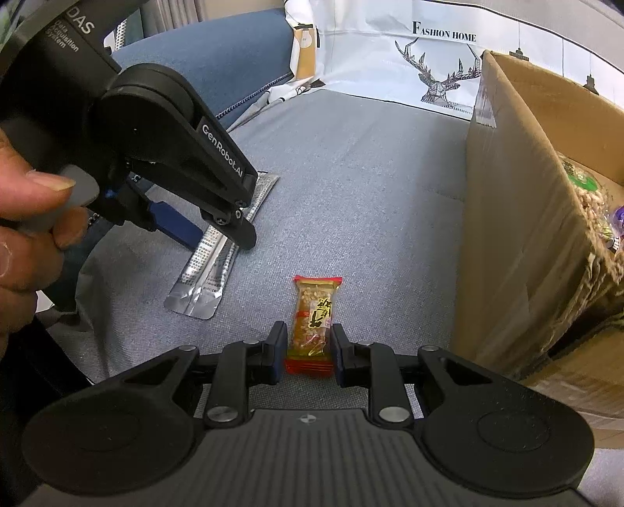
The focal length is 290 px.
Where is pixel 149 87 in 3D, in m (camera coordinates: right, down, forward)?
(-0.056, -0.061, 0.076)

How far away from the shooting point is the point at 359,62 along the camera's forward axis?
0.48m

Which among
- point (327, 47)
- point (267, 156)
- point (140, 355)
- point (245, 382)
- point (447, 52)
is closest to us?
point (245, 382)

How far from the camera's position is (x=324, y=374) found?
0.15 metres

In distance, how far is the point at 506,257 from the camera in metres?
0.10

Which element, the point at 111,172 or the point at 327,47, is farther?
the point at 327,47

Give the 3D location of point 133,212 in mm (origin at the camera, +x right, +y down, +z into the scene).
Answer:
(-115, -32, 163)

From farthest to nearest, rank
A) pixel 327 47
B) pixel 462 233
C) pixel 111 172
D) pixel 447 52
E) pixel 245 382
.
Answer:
1. pixel 327 47
2. pixel 447 52
3. pixel 462 233
4. pixel 111 172
5. pixel 245 382

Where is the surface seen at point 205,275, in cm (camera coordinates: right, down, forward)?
(-7.7, 1.0, 20.3)

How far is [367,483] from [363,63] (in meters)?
0.62

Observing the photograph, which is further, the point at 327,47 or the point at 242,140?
the point at 327,47

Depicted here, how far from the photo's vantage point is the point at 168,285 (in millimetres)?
199

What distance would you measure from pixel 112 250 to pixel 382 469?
10.28 inches

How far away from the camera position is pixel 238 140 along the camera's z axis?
342mm

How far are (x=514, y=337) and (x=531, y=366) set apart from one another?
0.51 inches

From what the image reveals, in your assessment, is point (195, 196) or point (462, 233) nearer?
point (195, 196)

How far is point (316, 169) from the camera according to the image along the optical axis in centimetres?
28.3

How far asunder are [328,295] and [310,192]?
0.392 feet

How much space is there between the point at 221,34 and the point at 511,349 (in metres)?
0.45

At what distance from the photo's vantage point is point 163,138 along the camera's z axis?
0.311 ft

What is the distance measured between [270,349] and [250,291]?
101 mm

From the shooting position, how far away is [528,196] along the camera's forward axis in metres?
0.09

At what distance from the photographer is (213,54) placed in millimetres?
285
